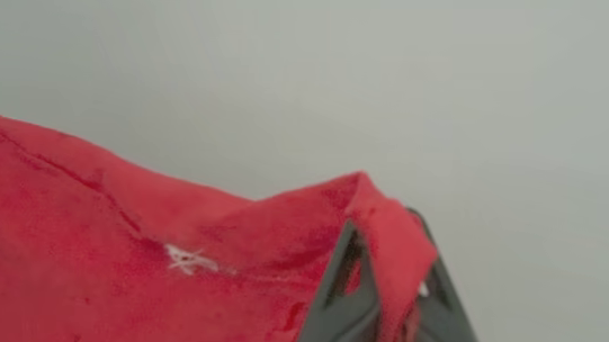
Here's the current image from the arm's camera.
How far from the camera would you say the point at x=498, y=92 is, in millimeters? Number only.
313

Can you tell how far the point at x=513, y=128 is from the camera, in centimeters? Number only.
31.6

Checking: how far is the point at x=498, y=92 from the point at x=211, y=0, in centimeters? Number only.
19.5

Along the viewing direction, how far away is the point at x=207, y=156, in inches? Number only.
16.6

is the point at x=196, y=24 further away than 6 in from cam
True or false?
True.

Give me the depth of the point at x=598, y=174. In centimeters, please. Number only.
30.3

